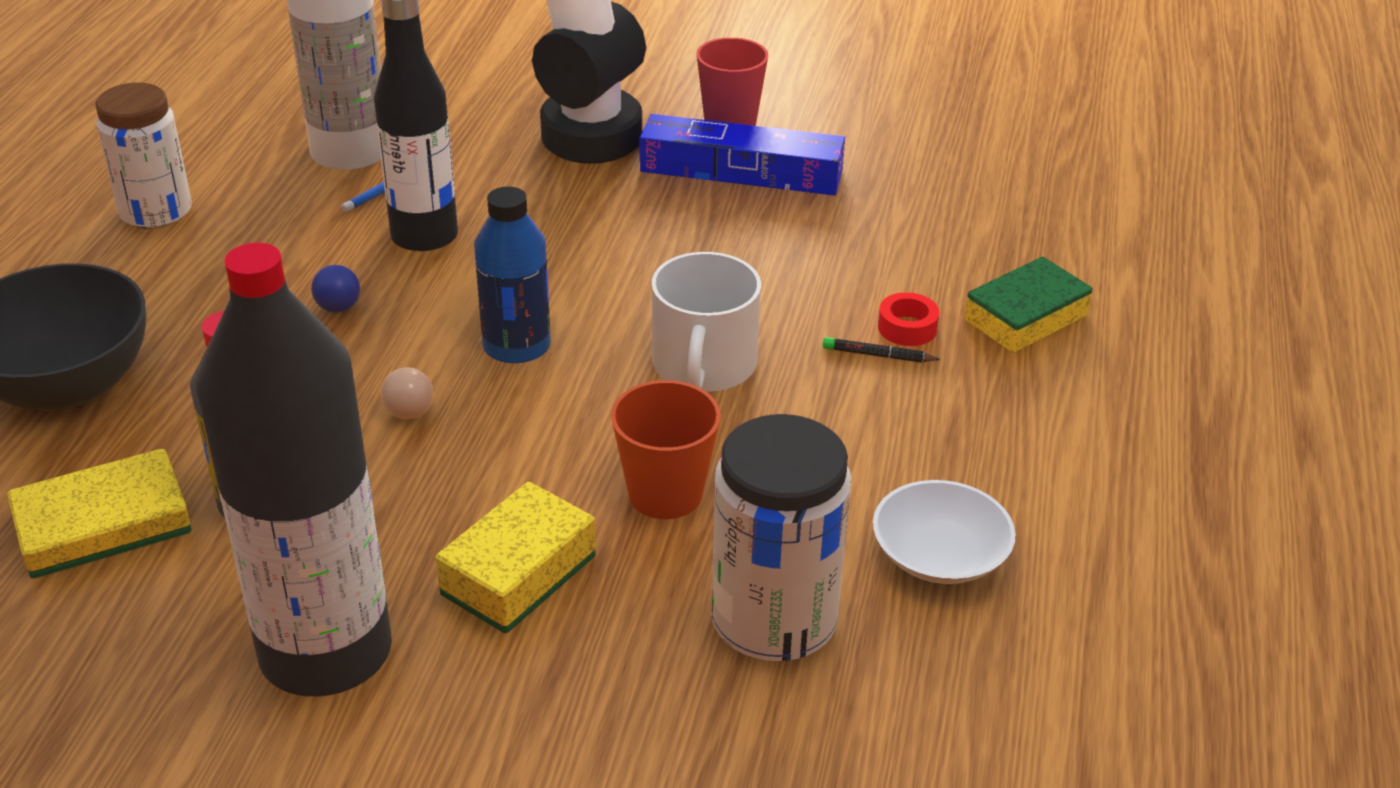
Question: Measure the sponge @ <98, 513> to the box @ <742, 154>, straight line. I need it in centimetres. Format: JSON
Answer: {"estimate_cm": 66}

Question: The spot at pixel <829, 526> closer than the box @ <742, 154>? Format: JSON
Answer: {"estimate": true}

Question: If you stretched a string from the ball @ <406, 393> straight to the spot at pixel <1134, 744>, how long would it be (centimetres)? Format: JSON
Answer: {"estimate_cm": 58}

Question: How far is the ball @ <406, 393> from me, looking through this camera (centimetres)? Format: JSON
Answer: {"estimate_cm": 126}

Question: Can you tell if the spot at pixel <587, 37> is closer to the camera than the sponge @ <98, 513>? Format: JSON
Answer: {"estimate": false}

Question: What's the depth of the spot at pixel <64, 317> in this frame (centimetres)? Format: JSON
Answer: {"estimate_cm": 134}

